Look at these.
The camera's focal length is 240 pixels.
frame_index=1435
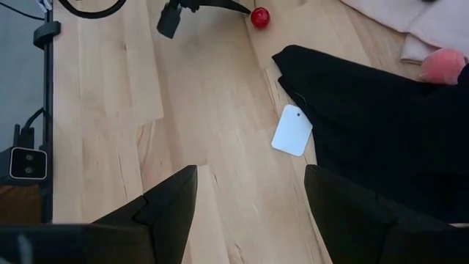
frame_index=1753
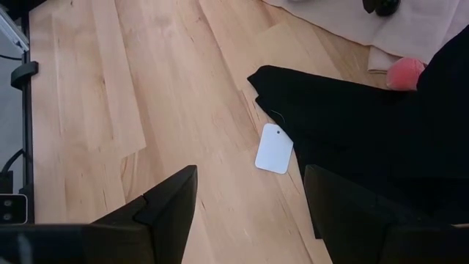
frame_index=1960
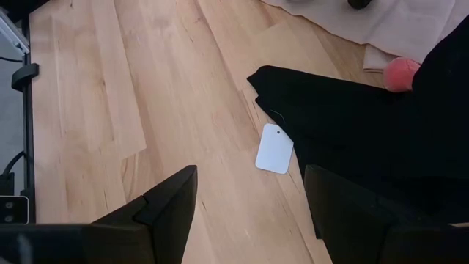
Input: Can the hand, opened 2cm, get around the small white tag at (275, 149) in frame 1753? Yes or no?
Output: No.
